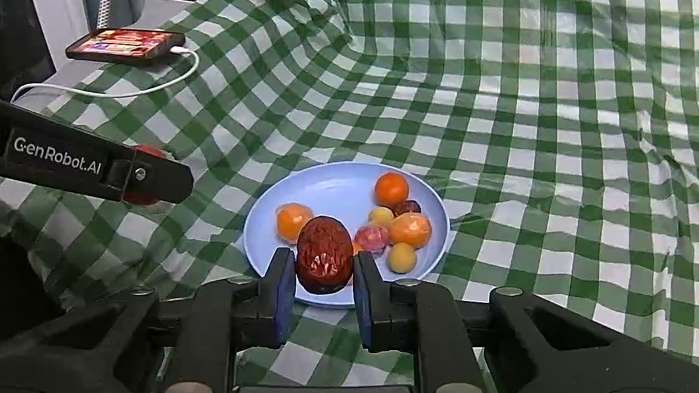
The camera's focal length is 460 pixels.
Is it correct to say that the dark red fruit at x=323, y=264 sits nearer to the camera than the orange fruit at x=409, y=228?
Answer: yes
In 'the phone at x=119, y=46 is ___ the camera than the dark red fruit at x=323, y=264', which phrase, farther from or closer to, would make the sentence right?
Answer: farther from
Which appears later when sweeping across the photo from left to right, the phone or the orange fruit at x=409, y=228?
Answer: the orange fruit
Sweeping your gaze from the left side of the picture, which of the orange fruit at x=409, y=228 or the phone would you notice later?
Answer: the orange fruit
Trimming the image upward from its lower edge, which of the orange fruit at x=409, y=228 or the phone is the first to be trimmed off?
Answer: the orange fruit
Reading the photo row by row from the bottom, which of the orange fruit at x=409, y=228 or the phone would you reach first?
Answer: the orange fruit
